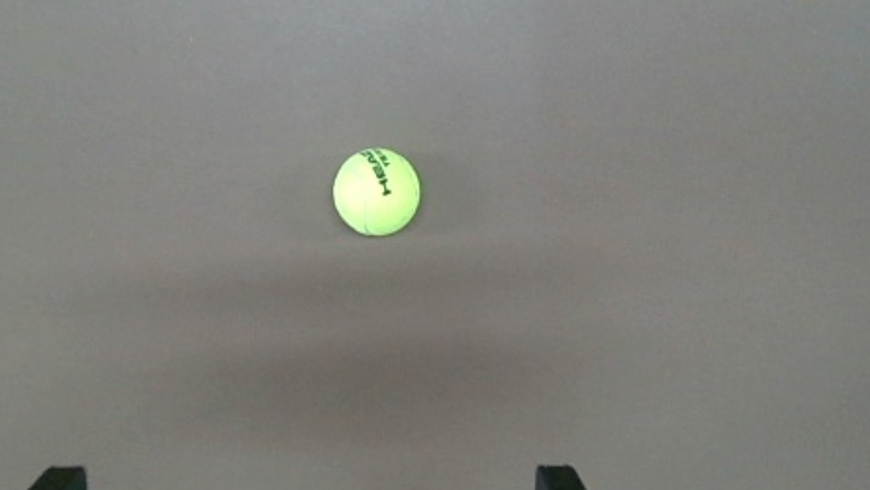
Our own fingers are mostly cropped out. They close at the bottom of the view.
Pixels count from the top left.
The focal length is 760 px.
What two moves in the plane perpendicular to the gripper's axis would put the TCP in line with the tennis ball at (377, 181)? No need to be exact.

Right: 2cm, then up: 4cm.

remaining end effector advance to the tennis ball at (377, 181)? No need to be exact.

40cm.

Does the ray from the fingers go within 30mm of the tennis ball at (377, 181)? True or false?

False.

